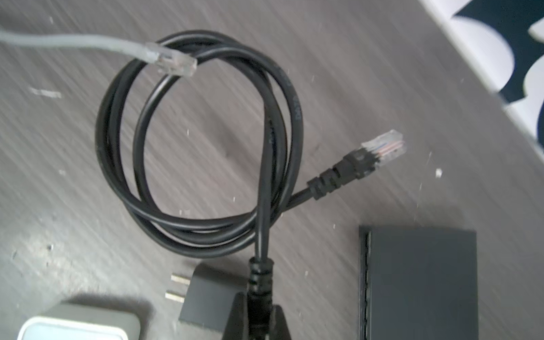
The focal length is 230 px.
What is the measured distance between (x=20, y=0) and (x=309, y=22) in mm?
243

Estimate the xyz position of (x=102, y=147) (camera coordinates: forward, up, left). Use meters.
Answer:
(0.107, 0.010, 0.079)

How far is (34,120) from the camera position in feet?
0.596

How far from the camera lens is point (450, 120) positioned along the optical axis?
9.70 inches

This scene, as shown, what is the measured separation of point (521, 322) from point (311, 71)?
1.054 feet

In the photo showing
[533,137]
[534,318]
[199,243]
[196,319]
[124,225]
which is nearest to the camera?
[199,243]

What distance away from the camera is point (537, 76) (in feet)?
0.842

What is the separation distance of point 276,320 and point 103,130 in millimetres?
108

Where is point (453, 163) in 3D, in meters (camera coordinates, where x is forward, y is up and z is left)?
(0.240, 0.006, -0.187)

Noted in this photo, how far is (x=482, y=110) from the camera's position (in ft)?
0.836

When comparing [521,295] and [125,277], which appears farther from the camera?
[521,295]

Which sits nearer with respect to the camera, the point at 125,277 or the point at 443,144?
the point at 125,277

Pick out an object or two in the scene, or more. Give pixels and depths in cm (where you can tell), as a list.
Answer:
- switch (423,299): 19.0 cm
- black cable (184,229)
- bench (61,192): 17.8 cm

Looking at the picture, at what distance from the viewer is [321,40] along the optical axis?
0.762 ft

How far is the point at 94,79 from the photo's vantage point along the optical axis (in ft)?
0.632

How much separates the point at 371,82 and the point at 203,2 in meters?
0.173

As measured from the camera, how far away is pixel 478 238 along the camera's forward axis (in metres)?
0.235

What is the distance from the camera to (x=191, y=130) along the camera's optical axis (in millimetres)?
200
